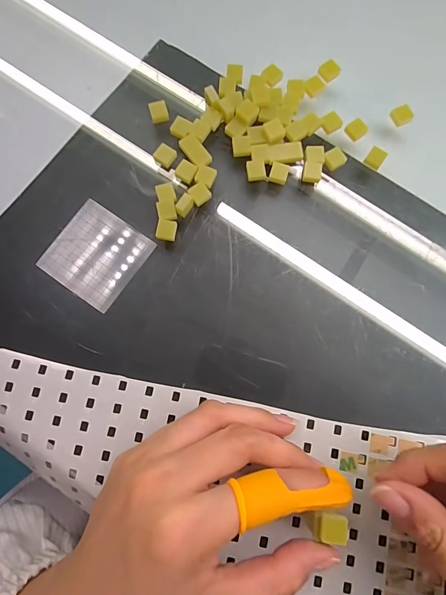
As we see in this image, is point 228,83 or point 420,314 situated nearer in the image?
point 228,83

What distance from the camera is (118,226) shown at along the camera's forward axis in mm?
2521

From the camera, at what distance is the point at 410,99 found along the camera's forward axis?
1.02m

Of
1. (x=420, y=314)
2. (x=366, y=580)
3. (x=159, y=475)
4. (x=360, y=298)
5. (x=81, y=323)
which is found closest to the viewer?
(x=159, y=475)

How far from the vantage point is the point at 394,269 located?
0.94m

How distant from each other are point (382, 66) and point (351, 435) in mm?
1158

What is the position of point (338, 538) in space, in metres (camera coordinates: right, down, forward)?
(0.049, 0.103, 0.156)

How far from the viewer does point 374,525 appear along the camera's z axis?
185 mm

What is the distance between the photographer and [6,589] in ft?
0.60

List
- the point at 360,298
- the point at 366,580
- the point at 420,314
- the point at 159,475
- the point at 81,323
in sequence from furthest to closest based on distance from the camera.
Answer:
the point at 81,323 > the point at 420,314 > the point at 360,298 > the point at 366,580 > the point at 159,475

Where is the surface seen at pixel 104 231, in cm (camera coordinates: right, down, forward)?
(-81.5, -45.1, 250.7)

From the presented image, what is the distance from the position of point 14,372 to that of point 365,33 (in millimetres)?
1222

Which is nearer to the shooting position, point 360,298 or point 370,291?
point 360,298

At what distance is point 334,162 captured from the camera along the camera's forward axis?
8.55 inches

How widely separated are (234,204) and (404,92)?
572 mm

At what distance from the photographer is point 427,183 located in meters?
1.07

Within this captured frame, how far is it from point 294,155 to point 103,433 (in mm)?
192

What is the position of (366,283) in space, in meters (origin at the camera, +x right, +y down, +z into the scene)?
(0.387, -0.038, 0.984)

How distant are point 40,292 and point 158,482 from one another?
2.23 meters

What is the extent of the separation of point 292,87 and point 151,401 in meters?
0.20

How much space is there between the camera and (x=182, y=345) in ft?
3.45

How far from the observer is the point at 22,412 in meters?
0.19

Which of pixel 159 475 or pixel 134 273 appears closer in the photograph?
pixel 159 475
